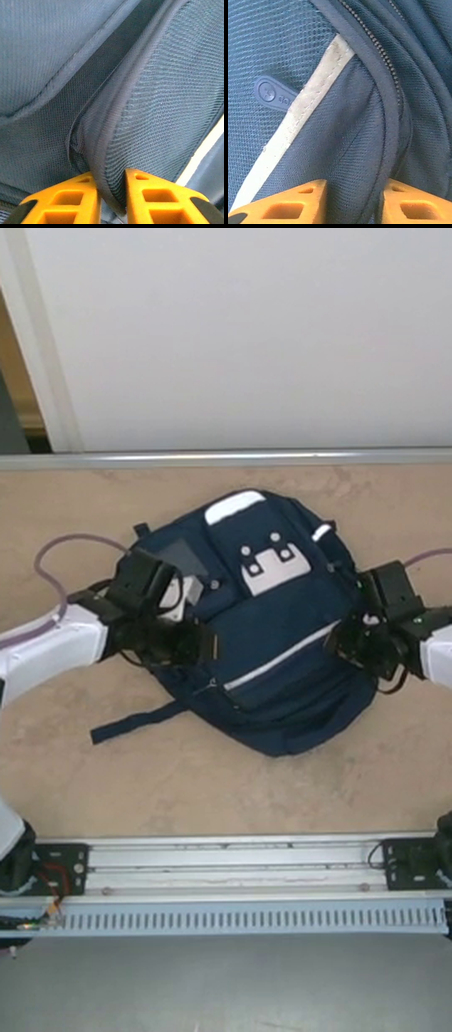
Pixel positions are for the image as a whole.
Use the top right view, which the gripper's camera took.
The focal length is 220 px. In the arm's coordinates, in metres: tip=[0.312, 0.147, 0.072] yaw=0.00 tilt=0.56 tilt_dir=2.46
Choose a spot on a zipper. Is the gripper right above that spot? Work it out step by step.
Zipper: at (379, 45)
Where the gripper would land: (355, 193)
Offset right in the image: about 0.009 m
Offset up in the image: about 0.063 m
Image right, in the arm's axes = (cos(yaw), sin(yaw)) = (cos(0.00), sin(0.00)) = (1.000, 0.000)
Image up, in the arm's axes = (-sin(yaw), cos(yaw)) = (0.000, 1.000)
Move = offset right * image right + offset up * image up = 0.009 * (1.000, 0.000) + 0.063 * (0.000, 1.000) = (0.009, 0.063) m
Goal = tip + move = (0.312, 0.147) + (0.009, 0.063) = (0.321, 0.210) m
Length of the move = sqrt(0.009^2 + 0.063^2) = 0.064 m
Lined up (within 0.02 m)? 0.064 >= 0.02, so no
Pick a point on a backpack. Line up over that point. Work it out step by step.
Backpack: at (231, 45)
Where the gripper would land: (355, 193)
Offset right in the image: about -0.045 m
Offset up in the image: about 0.064 m
Image right, in the arm's axes = (cos(yaw), sin(yaw)) = (cos(0.00), sin(0.00)) = (1.000, 0.000)
Image up, in the arm's axes = (-sin(yaw), cos(yaw)) = (0.000, 1.000)
Move = offset right * image right + offset up * image up = -0.045 * (1.000, 0.000) + 0.064 * (0.000, 1.000) = (-0.045, 0.064) m
Goal = tip + move = (0.312, 0.147) + (-0.045, 0.064) = (0.267, 0.211) m
Length of the move = sqrt((-0.045)^2 + 0.064^2) = 0.078 m
Lined up already (within 0.02 m)? 0.078 >= 0.02, so no
